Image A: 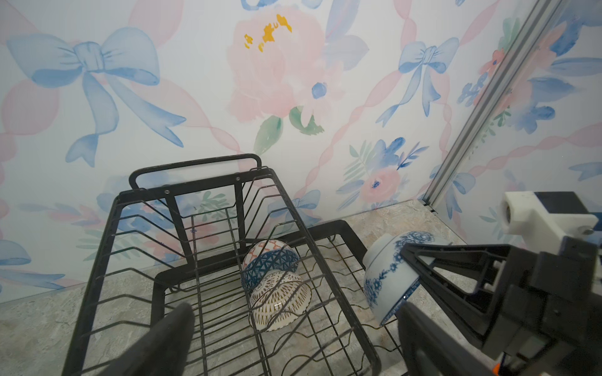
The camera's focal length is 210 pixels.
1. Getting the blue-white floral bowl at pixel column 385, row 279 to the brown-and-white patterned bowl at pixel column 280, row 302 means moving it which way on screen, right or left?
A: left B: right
A
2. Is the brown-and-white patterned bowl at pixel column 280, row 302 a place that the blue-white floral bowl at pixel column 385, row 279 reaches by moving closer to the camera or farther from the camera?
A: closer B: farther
B
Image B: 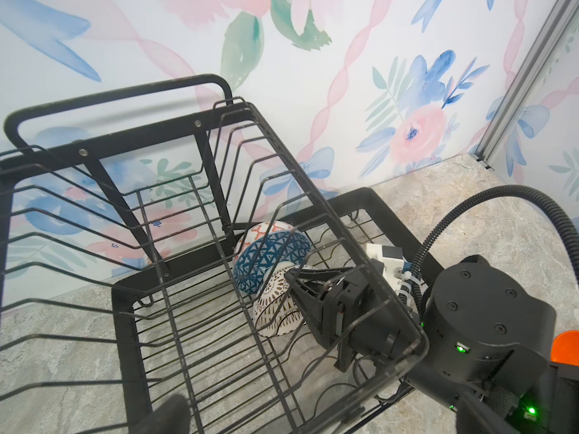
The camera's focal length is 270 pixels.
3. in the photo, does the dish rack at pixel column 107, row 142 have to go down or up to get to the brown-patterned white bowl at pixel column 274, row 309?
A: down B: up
A
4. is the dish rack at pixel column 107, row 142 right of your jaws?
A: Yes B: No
B
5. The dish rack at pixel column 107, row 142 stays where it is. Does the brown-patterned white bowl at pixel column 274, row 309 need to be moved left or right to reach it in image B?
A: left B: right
A
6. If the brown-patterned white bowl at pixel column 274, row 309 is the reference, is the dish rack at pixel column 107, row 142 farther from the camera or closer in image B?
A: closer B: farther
A
